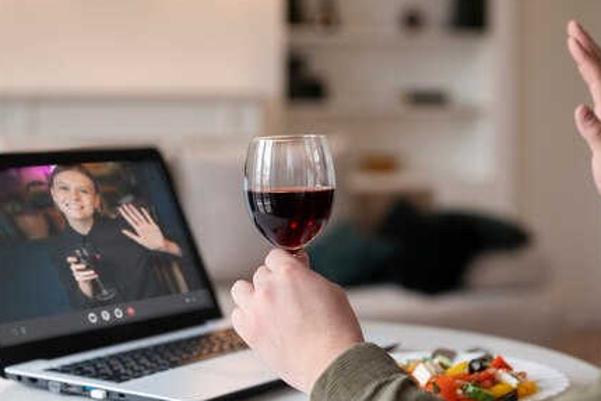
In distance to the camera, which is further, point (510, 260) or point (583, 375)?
point (510, 260)

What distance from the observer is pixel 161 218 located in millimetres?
1575

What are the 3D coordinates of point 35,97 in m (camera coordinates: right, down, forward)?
(-1.13, -0.44, 4.86)

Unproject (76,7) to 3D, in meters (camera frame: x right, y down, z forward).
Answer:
(-0.98, -0.85, 4.99)

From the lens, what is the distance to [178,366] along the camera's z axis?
1357 millimetres

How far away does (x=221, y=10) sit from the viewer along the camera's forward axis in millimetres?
5129

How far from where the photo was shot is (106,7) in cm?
502

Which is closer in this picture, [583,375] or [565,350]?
[583,375]

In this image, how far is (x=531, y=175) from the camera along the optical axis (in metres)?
5.50

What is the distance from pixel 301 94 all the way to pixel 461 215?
170 cm

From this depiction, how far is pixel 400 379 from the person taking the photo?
0.86 metres

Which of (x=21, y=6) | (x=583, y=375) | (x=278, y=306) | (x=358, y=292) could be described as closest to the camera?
(x=278, y=306)

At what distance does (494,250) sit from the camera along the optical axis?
364cm

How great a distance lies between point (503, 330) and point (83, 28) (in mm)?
2442

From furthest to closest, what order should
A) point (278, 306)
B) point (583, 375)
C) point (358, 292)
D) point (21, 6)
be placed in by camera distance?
1. point (21, 6)
2. point (358, 292)
3. point (583, 375)
4. point (278, 306)

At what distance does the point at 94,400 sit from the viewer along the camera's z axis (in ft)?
4.19

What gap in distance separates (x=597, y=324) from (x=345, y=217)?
7.37 feet

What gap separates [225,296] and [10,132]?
1.99m

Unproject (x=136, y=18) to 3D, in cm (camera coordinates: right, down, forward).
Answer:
(-73, -81, 505)

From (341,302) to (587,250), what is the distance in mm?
4837

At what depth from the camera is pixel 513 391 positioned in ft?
3.94

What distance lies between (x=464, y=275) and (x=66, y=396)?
2.42 meters

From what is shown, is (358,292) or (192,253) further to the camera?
(358,292)
